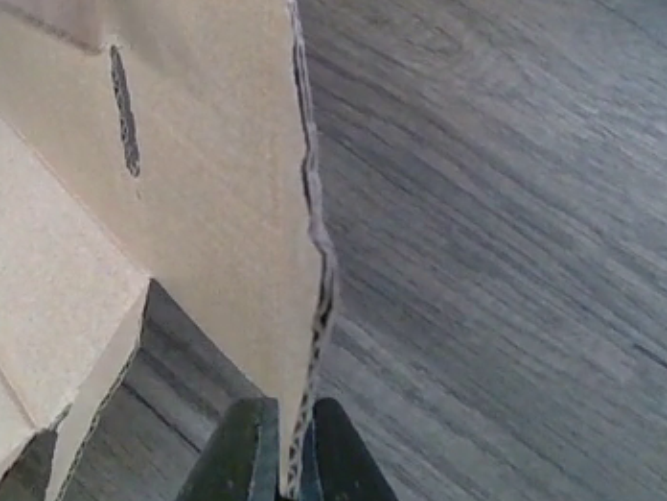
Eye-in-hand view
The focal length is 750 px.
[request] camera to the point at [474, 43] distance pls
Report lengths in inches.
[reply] 13 inches
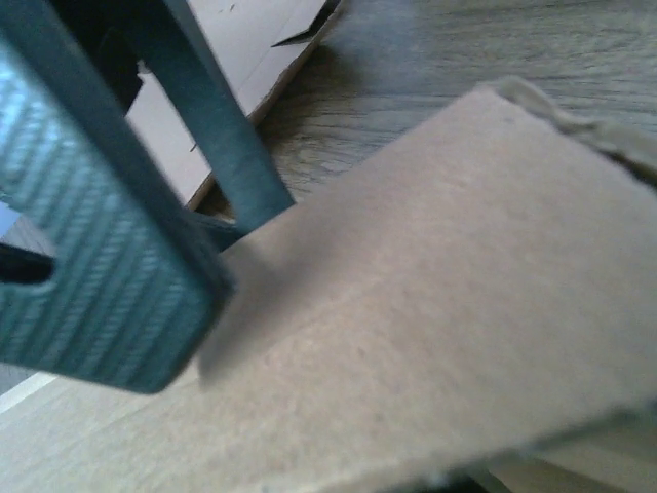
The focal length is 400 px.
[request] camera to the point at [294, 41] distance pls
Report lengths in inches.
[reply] 13 inches
